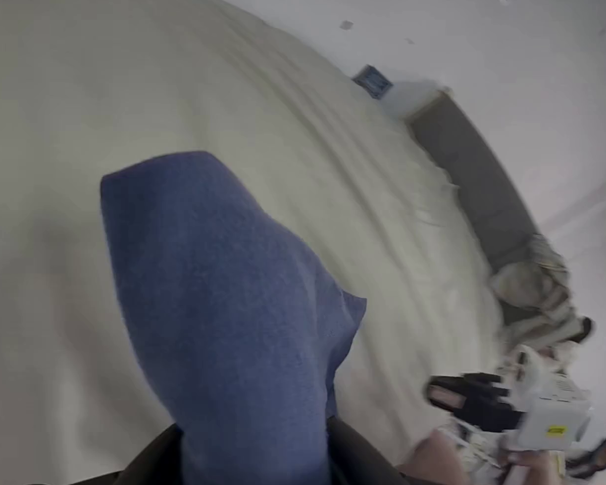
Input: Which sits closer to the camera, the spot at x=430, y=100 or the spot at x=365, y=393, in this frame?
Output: The spot at x=365, y=393
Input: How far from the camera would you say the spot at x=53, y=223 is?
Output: Approx. 13.3 centimetres
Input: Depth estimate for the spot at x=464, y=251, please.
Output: Approx. 88.1 centimetres
